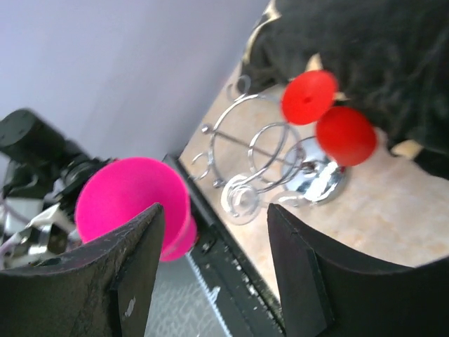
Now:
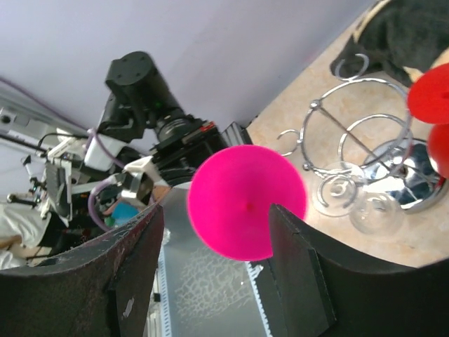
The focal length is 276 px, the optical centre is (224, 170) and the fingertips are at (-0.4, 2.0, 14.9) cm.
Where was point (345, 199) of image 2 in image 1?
[249, 206]
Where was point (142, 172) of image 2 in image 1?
[51, 223]
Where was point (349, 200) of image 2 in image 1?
[254, 206]
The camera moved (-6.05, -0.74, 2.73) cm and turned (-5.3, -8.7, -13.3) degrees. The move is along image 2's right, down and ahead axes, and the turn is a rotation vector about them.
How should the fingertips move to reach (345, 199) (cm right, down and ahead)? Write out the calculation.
In image 1: (249, 206)
Lens distortion: small
With the camera's turn undone = (249, 206) rotated by (5.3, 8.7, 13.3) degrees = (285, 191)
Shift in x = 285 - 345 = -60 px
Pixels from centre = 285 - 224 = 61 px
Depth = (focal length * move right - pixels from centre * move ahead) / shift = (276 * (-6.05) - 61 * 2.73) / (-60) = (-1669.8 - 166.53) / (-60) = -1836.33 / (-60) = 30.6 cm
Right of the camera = (x - centre x) * depth / focal length = (345 - 224) * 30.6 / 276 = 13.4 cm
Down from the camera = (y - centre y) * depth / focal length = (199 - 170) * 30.6 / 276 = 3.2 cm
Offset = (right, down, depth) - fingertips = (13.4, 3.2, 30.6) - (-0.4, 2.0, 14.9) = (13.8, 1.2, 15.7) cm
Would closing now pinch that exact spot? no
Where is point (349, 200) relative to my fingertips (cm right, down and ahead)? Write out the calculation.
In image 1: (254, 206)
Lens distortion: small
With the camera's turn undone = (254, 206) rotated by (5.3, 8.7, 13.3) degrees = (290, 192)
Shift in x = 290 - 349 = -59 px
Pixels from centre = 290 - 224 = 66 px
Depth = (focal length * move right - pixels from centre * move ahead) / shift = (276 * (-6.05) - 66 * 2.73) / (-59) = (-1669.8 - 180.18) / (-59) = -1849.98 / (-59) = 31.4 cm
Right of the camera: about 14.4 cm
Down from the camera: about 3.4 cm
Offset = (right, down, depth) - fingertips = (14.4, 3.4, 31.4) - (-0.4, 2.0, 14.9) = (14.8, 1.4, 16.5) cm
Would closing now pinch that exact spot? no
